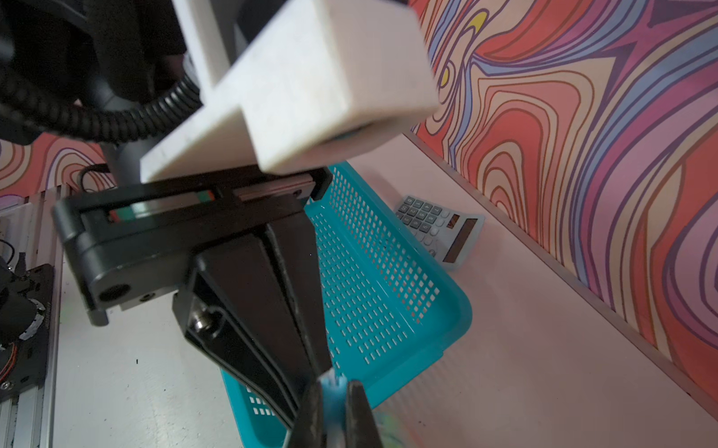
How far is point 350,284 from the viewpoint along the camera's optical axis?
0.449 meters

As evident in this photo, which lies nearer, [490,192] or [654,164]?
[654,164]

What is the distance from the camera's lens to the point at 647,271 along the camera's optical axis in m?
0.426

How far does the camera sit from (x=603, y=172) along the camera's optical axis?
431 millimetres

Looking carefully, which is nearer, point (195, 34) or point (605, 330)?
point (195, 34)

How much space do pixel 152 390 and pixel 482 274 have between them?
49.5 centimetres

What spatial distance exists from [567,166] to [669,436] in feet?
1.061

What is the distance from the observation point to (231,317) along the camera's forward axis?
98 millimetres

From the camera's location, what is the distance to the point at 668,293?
0.414 meters

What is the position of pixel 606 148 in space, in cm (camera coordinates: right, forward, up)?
(31.9, 41.8, 9.2)

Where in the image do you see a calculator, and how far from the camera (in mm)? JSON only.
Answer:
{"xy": [438, 231], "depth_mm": 505}

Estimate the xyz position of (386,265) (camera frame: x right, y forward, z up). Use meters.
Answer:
(0.038, 0.442, -0.057)

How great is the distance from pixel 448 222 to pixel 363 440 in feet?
1.555

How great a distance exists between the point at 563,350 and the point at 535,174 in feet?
0.819

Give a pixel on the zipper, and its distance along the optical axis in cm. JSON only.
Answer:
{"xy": [335, 442], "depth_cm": 8.3}

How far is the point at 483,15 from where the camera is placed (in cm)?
49.6

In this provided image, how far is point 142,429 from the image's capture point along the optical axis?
0.344 m

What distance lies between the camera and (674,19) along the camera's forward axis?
33.2 centimetres

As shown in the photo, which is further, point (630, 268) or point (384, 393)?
point (630, 268)
